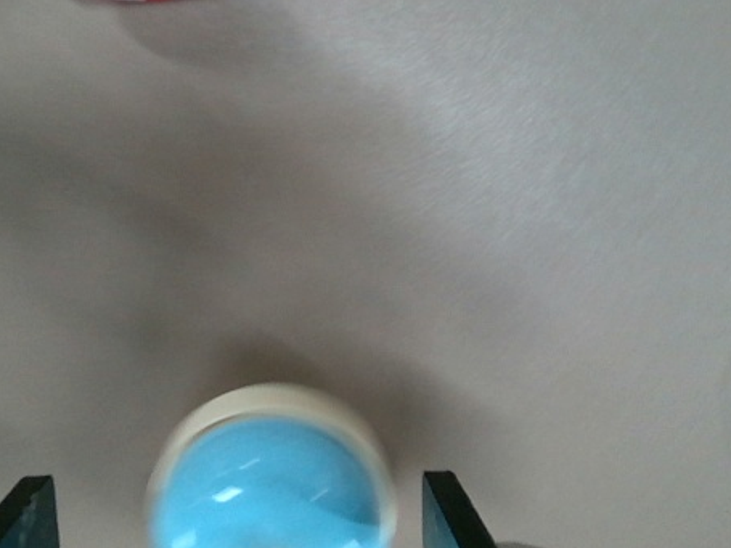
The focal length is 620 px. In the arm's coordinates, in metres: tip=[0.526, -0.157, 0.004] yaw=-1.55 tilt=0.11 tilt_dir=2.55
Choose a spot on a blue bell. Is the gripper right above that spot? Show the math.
Blue bell: pixel (269, 523)
Where the gripper would land: (239, 484)
Offset right in the image ≈ 0.010 m
Offset up in the image ≈ 0.008 m (measured parallel to the ground, though from here the point appears below the landing spot)
Image right, in the arm's axes = (cos(yaw), sin(yaw)) = (cos(-1.55), sin(-1.55)) = (0.021, -1.000)
Image up, in the arm's axes = (-sin(yaw), cos(yaw)) = (1.000, 0.021)
Move = offset right × image right + offset up × image up = 0.010 × (0.021, -1.000) + 0.008 × (1.000, 0.021) = (0.008, -0.010) m
Goal = tip + move = (0.526, -0.157) + (0.008, -0.010) = (0.534, -0.167) m
Length of the move = √(0.008² + (-0.010)²) = 0.013 m
Lined up (within 0.02 m)? 0.013 < 0.02, so yes
